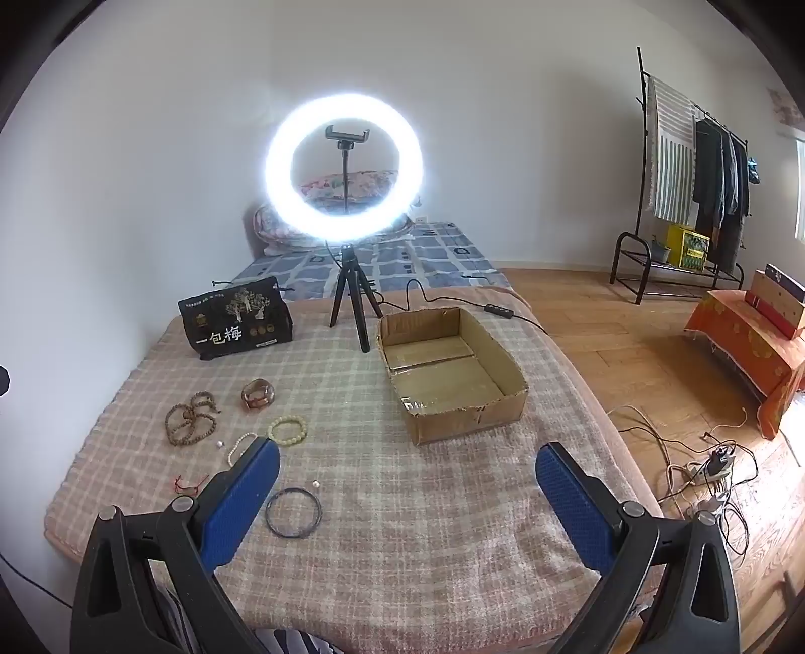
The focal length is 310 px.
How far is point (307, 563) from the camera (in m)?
0.259
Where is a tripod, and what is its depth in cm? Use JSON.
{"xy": [353, 275], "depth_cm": 57.3}
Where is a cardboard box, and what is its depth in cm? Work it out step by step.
Pixel: (457, 382)
Edges: (392, 384), (508, 352)
Span in pixels = sqrt((508 - 392)^2 + (384 - 352)^2) = 120 px
Physical span: about 18.9 cm
Distance = focal length * physical span / span in pixels = 310 * 18.9 / 120 = 48.8 cm
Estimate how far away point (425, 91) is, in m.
1.273
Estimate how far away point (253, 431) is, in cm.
41.6
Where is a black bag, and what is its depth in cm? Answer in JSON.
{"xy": [247, 316], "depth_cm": 57.8}
